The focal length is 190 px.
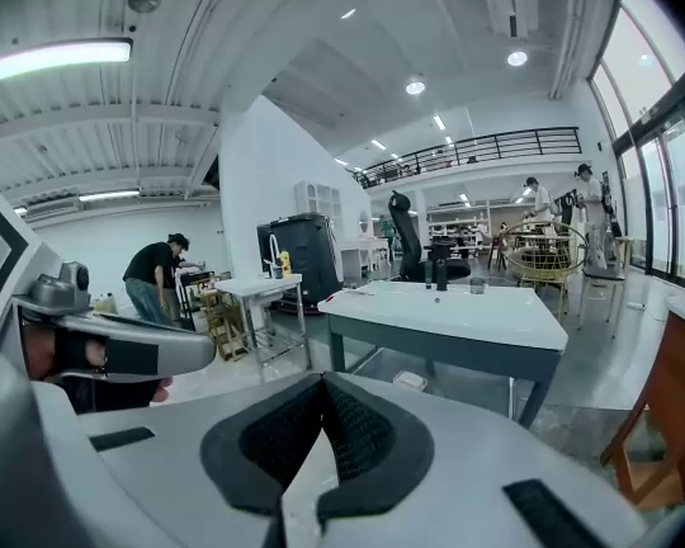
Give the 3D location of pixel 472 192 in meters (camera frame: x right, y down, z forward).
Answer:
(4.016, -2.496, 5.126)

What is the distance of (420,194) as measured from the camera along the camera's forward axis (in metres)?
5.726

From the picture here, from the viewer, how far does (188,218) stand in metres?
3.758

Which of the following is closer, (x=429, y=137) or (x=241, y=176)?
(x=241, y=176)

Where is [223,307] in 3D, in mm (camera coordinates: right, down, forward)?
(-1189, 338, 1696)

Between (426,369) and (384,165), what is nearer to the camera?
(426,369)

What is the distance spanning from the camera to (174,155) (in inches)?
85.71

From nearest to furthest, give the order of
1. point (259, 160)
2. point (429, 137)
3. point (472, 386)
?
point (472, 386) → point (259, 160) → point (429, 137)

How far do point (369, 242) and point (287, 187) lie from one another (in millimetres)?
2185

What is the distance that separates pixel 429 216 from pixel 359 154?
3813mm

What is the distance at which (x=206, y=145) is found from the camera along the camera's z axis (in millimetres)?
1971

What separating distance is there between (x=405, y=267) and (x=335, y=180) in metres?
3.224

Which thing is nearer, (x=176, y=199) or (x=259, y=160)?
(x=259, y=160)

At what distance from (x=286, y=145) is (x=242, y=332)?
10.414 feet

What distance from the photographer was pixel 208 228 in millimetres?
4169

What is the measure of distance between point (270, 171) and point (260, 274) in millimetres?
2016

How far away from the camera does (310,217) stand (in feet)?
5.923

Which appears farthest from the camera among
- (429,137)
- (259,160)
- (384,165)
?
(384,165)

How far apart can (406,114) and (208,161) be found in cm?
597.7

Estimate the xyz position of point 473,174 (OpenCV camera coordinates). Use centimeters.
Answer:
(380.6, -284.1, 466.8)

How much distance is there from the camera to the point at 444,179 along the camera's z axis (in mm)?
5192

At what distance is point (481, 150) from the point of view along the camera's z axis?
445.4 centimetres

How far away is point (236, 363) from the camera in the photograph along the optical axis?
155.5 cm
